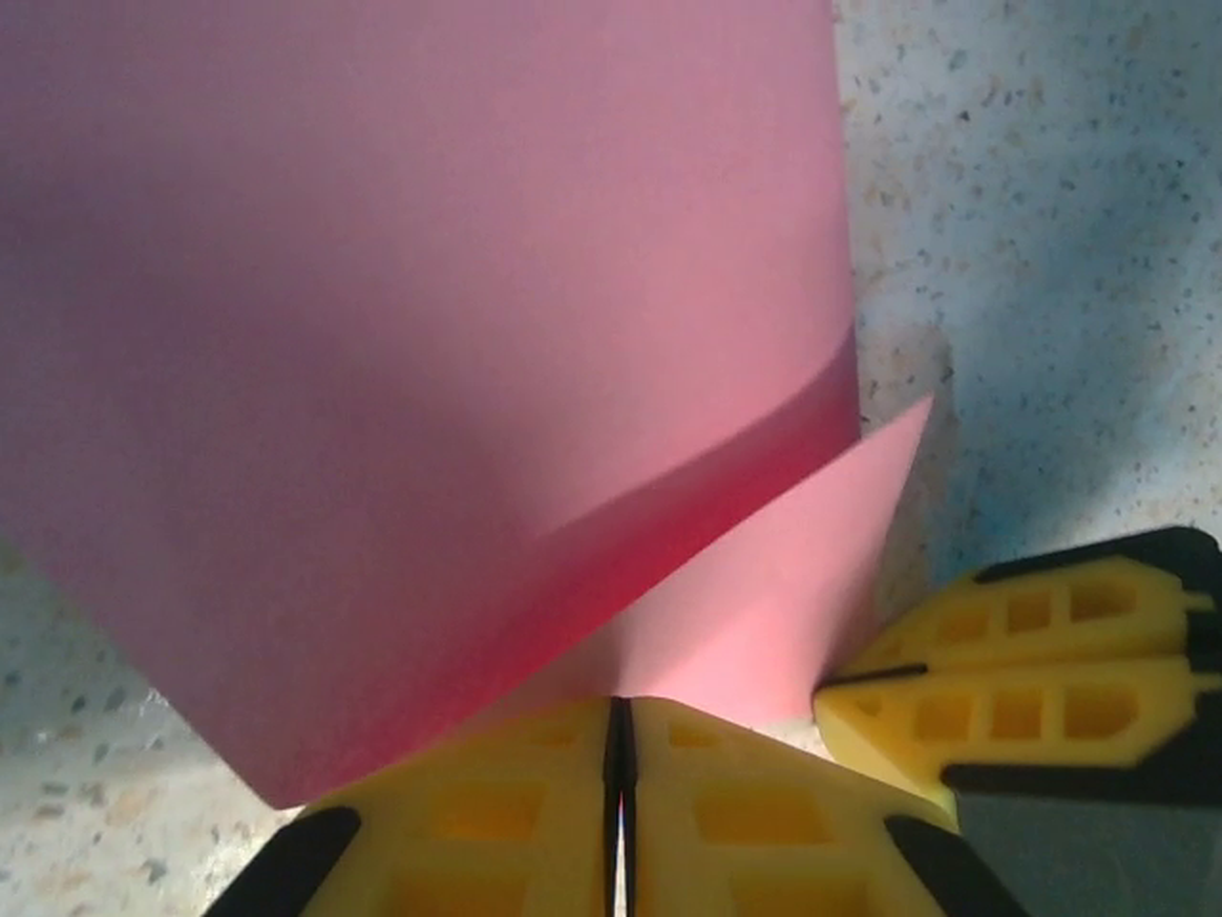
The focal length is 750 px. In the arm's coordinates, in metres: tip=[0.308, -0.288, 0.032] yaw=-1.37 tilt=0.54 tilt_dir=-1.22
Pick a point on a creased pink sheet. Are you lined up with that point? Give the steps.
Creased pink sheet: pixel (426, 316)
Going straight down, the gripper lands at: (557, 652)
Gap right in the picture ≈ -0.013 m
Gap up in the picture ≈ 0.050 m
Picture right, in the arm's axes = (cos(yaw), sin(yaw)) = (cos(-1.37), sin(-1.37)) = (0.199, -0.980)
Picture up, in the arm's axes = (-sin(yaw), cos(yaw)) = (0.980, 0.199)
Move = gap right · picture right + gap up · picture up = -0.013 · (0.199, -0.980) + 0.050 · (0.980, 0.199) = (0.046, 0.023) m
Goal = tip + move = (0.308, -0.288) + (0.046, 0.023) = (0.354, -0.265) m
Length of the move = √(0.046² + 0.023²) = 0.051 m
Lined up (within 0.02 m)? 0.051 ≥ 0.02, so no
